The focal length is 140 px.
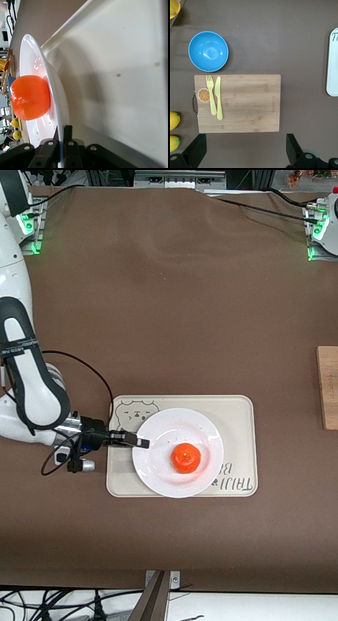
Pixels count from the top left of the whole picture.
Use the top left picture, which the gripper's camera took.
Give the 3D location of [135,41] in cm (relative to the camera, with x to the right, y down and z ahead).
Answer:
(3.7, -3.1, 10.0)

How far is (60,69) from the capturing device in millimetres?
216

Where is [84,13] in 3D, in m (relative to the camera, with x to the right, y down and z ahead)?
(0.000, -0.073, 0.140)

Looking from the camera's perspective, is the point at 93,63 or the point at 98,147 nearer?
the point at 98,147

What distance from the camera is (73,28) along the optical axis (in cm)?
16.7

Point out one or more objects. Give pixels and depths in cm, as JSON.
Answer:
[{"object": "white plate", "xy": [56, 105], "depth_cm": 12.7}, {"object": "cream bear-print tray", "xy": [118, 69], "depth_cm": 11.6}, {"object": "orange", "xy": [29, 97], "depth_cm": 19.1}]

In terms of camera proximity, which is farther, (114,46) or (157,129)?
(114,46)

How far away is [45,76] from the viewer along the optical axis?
22.3 centimetres

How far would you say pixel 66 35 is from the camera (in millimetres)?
186

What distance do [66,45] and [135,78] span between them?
11.9 cm

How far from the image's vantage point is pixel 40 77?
0.219 meters

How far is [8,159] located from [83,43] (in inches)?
5.11

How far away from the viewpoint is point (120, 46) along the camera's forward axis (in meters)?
0.112

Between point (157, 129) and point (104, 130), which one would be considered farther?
point (104, 130)

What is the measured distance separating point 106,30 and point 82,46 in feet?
0.133

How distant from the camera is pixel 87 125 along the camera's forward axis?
0.170m

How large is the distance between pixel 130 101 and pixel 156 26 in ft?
0.175

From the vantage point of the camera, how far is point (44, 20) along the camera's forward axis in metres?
0.267
